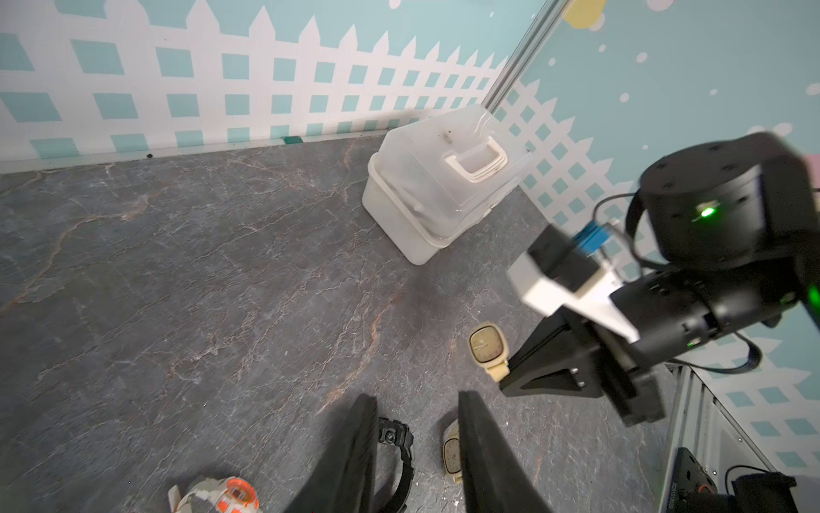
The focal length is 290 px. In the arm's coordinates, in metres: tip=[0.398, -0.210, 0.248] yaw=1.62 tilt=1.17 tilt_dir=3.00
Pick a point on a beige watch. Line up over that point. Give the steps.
Beige watch: at (488, 340)
Spot straight below the gripper: (312, 458)
Gap right in the picture ≈ 0.125 m
Gap up in the picture ≈ 0.081 m
Picture right, in the arm's axes = (cos(yaw), sin(yaw)) = (cos(1.62), sin(1.62)) = (-0.049, 0.999)
Picture up, in the arm's axes = (-sin(yaw), cos(yaw)) = (-0.999, -0.049)
Move = gap right * picture right + gap up * picture up = 0.125 * (-0.049, 0.999) + 0.081 * (-0.999, -0.049) = (-0.087, 0.121) m
Goal = tip + move = (0.398, -0.210) + (-0.087, 0.121) = (0.311, -0.089) m
Length of the move = sqrt((-0.087)^2 + 0.121^2) = 0.149 m
Already lined up (within 0.02 m)? 0.149 >= 0.02, so no
